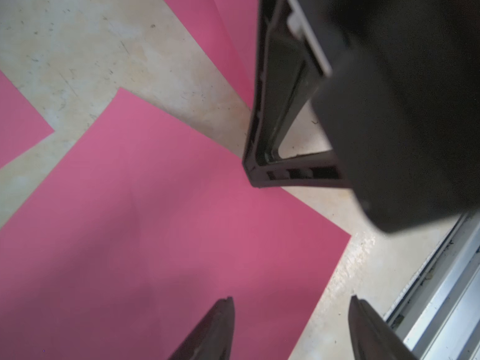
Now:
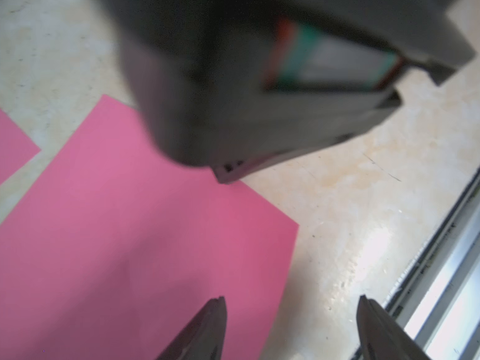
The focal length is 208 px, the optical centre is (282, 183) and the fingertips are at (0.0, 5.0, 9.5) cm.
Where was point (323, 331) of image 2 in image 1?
[332, 335]
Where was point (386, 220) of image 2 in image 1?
[395, 233]
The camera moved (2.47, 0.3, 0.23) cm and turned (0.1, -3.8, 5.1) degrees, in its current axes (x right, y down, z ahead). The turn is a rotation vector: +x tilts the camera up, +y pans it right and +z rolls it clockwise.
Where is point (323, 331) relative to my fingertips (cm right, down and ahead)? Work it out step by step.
Same point in image 1: (332, 335)
Lens distortion: small
Without the rotation = (332, 335) rotated by (-0.1, 3.8, -5.1) degrees = (361, 333)
Parallax in x = 361 - 323 = 38 px
Pixels from centre = 361 - 282 = 79 px
Depth = (focal length * move right - pixels from centre * move ahead) / parallax = (208 * 2.47 - 79 * 0.23) / 38 = (513.76 - 18.17) / 38 = 495.59 / 38 = 13.0 cm
Right of the camera: about 2.5 cm
Down from the camera: about 8.6 cm
Offset = (right, down, depth) - fingertips = (2.5, 8.6, 13.0) - (0.0, 5.0, 9.5) = (2.5, 3.6, 3.5) cm
If I closed now, would that point be between the fingertips? no
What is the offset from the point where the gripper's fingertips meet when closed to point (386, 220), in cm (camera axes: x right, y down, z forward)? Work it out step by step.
Same point in image 1: (395, 233)
Lens distortion: small
Without the rotation = (395, 233) rotated by (-0.1, 3.8, -5.1) degrees = (418, 224)
Parallax in x = 418 - 386 = 32 px
Pixels from centre = 418 - 282 = 136 px
Depth = (focal length * move right - pixels from centre * move ahead) / parallax = (208 * 2.47 - 136 * 0.23) / 32 = (513.76 - 31.28) / 32 = 482.48 / 32 = 15.1 cm
Right of the camera: about 7.5 cm
Down from the camera: about 2.5 cm
Offset = (right, down, depth) - fingertips = (7.5, 2.5, 15.1) - (0.0, 5.0, 9.5) = (7.5, -2.5, 5.6) cm
If I closed now, would that point be between the fingertips? no
